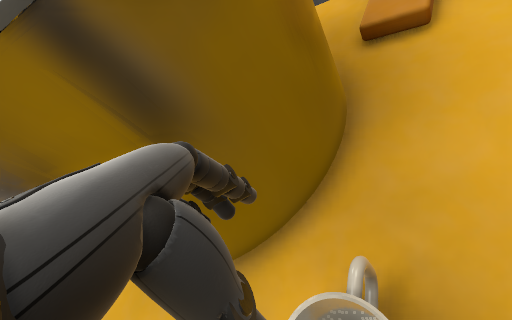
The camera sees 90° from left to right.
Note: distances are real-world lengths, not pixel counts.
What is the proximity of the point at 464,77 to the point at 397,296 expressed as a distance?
0.943ft

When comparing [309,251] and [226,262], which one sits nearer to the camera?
[226,262]

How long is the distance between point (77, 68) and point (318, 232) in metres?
0.282

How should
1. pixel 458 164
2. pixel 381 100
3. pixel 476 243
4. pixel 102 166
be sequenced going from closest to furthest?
pixel 102 166
pixel 476 243
pixel 458 164
pixel 381 100

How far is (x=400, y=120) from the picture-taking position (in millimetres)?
343

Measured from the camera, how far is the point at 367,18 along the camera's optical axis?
0.468 m

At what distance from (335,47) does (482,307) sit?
1.586ft

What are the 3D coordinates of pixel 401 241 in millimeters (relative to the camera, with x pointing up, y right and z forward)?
(-82, 147, 258)

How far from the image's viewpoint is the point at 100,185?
72 mm

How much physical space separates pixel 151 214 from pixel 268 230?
0.881ft

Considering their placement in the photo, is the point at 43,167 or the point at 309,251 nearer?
the point at 43,167

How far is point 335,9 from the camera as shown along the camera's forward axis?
24.96 inches

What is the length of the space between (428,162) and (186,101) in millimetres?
271

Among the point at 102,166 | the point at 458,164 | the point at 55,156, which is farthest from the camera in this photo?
the point at 458,164

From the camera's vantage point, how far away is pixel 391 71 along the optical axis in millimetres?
406

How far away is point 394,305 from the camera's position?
23.1 centimetres

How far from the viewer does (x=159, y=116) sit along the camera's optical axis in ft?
0.648

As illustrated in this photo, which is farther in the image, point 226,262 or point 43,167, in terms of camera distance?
point 43,167

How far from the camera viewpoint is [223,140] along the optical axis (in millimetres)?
235

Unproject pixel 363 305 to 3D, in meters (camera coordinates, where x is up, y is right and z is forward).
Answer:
(-0.095, 0.070, 0.166)

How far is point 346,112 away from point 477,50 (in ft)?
0.596

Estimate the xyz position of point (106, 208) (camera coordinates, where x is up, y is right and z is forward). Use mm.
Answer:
(-13, -39, 66)

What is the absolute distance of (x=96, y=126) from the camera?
0.603 ft
